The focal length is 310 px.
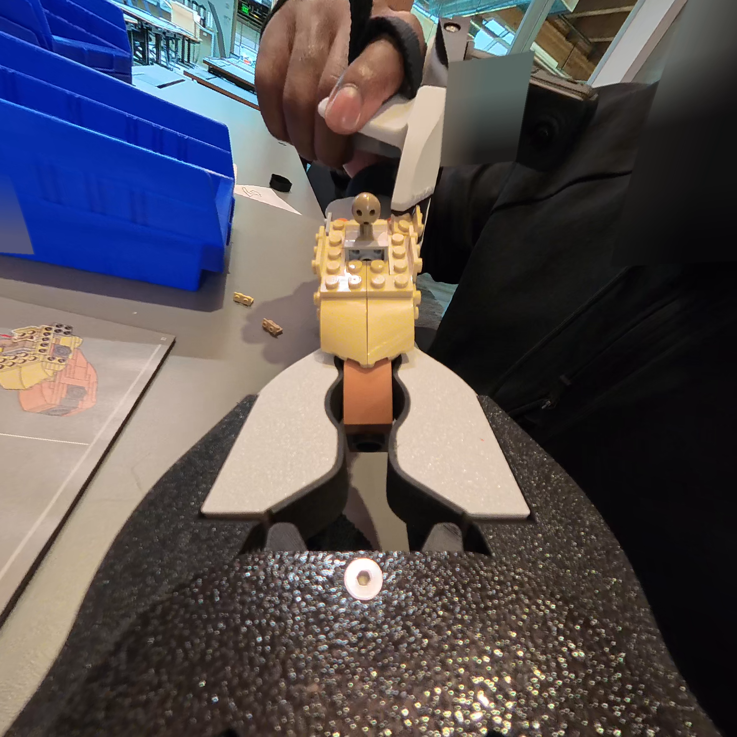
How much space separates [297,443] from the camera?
78 millimetres

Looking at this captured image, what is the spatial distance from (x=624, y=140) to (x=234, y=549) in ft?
1.190

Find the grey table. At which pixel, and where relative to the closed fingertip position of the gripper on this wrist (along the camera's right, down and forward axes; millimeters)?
(179, 399), offset (-116, 30, 48)

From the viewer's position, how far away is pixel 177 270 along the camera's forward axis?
0.254 meters

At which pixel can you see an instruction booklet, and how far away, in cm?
(71,399), 16.3 cm

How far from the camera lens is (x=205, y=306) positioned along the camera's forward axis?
266mm

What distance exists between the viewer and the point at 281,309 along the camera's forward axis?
306 mm

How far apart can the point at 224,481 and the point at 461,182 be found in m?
0.376

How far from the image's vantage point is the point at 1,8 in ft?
1.138

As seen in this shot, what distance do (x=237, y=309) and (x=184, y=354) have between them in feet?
0.252

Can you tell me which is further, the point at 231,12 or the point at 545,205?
the point at 231,12

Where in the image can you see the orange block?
(369, 392)

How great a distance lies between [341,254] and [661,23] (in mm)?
3105

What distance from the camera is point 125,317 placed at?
0.222 metres

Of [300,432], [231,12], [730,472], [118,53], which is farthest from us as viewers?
[231,12]

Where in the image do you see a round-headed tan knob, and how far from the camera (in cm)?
[366,205], 10.3 cm

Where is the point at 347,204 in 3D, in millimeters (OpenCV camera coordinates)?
(-12, -96, 181)

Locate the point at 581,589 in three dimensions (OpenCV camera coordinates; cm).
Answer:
(3.6, 3.7, 5.2)

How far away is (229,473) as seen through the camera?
0.230 ft

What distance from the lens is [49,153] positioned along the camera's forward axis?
182 millimetres
